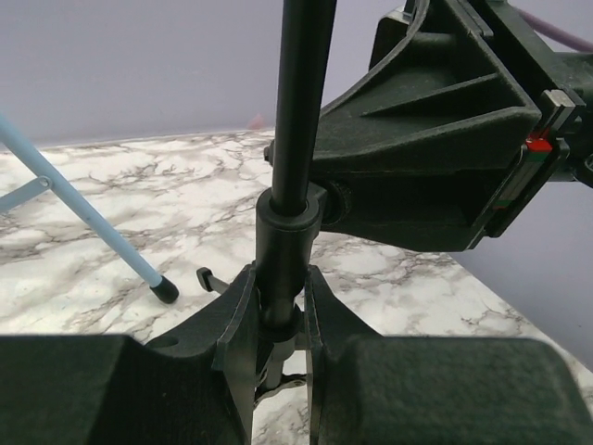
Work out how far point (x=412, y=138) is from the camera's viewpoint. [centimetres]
11.1
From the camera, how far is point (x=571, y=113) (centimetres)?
11.1
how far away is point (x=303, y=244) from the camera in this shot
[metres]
0.108
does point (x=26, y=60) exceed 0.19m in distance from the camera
Yes
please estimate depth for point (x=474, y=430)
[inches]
1.2
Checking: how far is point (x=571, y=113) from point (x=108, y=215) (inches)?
18.2
